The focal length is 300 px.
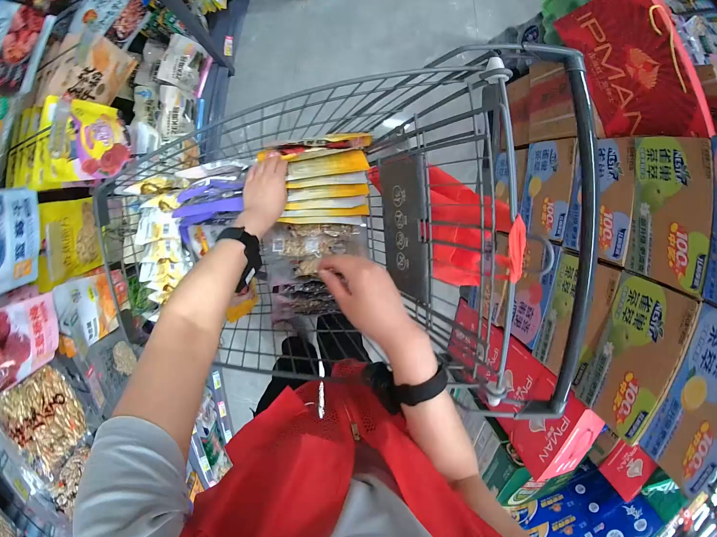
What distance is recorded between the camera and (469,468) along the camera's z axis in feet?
0.91

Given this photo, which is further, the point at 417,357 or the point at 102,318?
the point at 102,318

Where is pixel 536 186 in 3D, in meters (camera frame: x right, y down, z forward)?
(0.570, -0.270, 0.813)

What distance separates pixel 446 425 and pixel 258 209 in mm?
401

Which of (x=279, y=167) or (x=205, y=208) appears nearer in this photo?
(x=279, y=167)

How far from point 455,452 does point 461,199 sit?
1.151 ft

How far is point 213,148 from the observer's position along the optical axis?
38.18 inches

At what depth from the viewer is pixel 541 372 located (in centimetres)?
70.9

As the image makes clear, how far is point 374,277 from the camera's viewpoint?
32.5 cm

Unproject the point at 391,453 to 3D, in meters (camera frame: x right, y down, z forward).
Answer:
(0.034, 0.185, 0.258)

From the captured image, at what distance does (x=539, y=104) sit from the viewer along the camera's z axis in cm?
76.2

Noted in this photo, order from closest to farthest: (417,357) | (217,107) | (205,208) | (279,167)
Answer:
(417,357) < (279,167) < (205,208) < (217,107)

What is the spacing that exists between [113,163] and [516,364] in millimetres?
1267

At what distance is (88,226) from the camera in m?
0.47

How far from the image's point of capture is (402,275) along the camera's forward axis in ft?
1.90

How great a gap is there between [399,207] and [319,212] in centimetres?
18.6

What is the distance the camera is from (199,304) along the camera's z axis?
10.87 inches

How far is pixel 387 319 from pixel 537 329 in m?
0.68

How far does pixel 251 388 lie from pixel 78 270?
1.06m

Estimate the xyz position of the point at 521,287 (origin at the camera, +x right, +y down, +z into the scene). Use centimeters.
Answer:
(53.1, 5.6, 87.5)

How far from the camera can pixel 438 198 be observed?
45.4cm

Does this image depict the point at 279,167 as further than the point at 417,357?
Yes

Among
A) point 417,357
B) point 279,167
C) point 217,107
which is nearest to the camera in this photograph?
point 417,357
